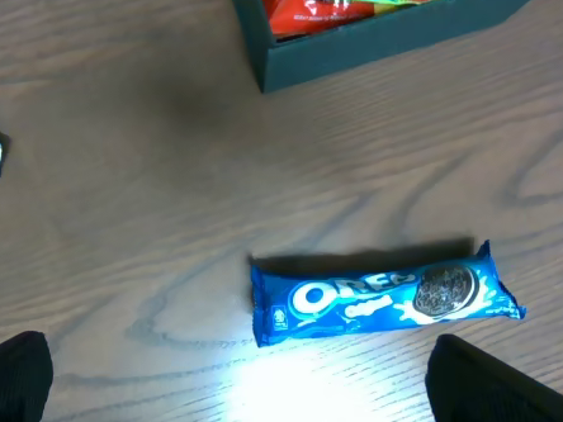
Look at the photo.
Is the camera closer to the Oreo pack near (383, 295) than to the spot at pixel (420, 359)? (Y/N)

Y

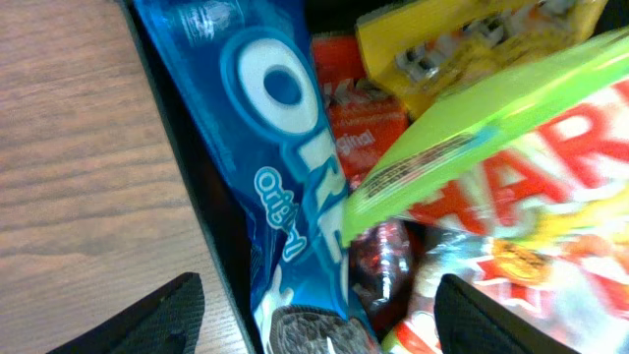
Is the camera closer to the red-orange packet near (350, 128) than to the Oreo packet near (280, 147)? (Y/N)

N

